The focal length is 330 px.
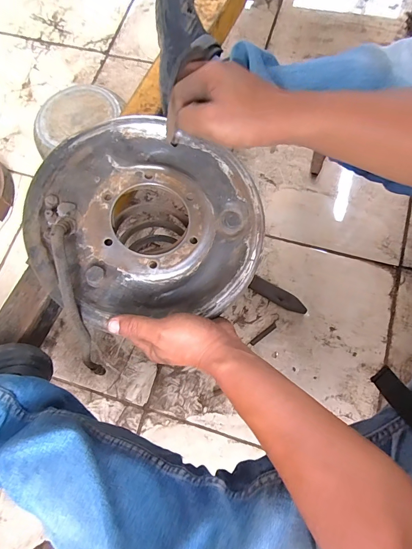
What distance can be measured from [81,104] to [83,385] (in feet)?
1.83

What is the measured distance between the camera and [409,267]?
0.67 metres

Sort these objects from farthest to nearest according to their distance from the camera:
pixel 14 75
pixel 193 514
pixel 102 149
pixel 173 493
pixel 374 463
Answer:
pixel 14 75 > pixel 102 149 > pixel 173 493 > pixel 193 514 > pixel 374 463

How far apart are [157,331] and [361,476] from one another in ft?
0.67

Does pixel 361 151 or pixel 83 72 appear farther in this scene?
pixel 83 72

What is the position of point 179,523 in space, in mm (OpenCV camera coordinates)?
(-24, 223, 292)

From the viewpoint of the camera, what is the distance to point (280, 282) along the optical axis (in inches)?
26.76

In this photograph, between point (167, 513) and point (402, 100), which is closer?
point (402, 100)

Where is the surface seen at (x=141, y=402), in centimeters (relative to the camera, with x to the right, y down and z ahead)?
(-12.2, 24.3, 62.3)

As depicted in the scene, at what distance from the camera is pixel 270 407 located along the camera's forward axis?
0.29m

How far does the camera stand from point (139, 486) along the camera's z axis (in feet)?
1.07

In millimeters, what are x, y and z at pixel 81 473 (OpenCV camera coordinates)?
(-125, 202, 331)

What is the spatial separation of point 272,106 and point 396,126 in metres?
0.10

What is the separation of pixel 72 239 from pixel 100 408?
0.38 meters

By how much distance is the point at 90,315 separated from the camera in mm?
349

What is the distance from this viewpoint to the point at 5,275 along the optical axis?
0.71 meters

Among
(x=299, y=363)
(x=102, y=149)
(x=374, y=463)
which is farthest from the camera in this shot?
(x=299, y=363)

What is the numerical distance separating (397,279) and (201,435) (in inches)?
19.23

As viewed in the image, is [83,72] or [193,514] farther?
[83,72]

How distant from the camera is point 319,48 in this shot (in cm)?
87.9

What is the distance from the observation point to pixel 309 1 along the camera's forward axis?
3.064 ft

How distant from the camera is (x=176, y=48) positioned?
0.54m

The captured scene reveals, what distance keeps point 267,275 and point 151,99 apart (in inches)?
15.78
